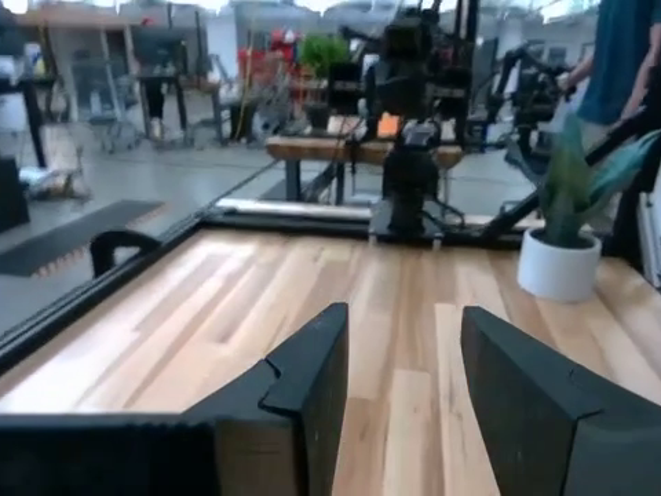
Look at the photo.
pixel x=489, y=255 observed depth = 740 millimeters.
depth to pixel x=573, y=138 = 506 millimeters.
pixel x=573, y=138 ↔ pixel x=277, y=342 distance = 421 millimeters.
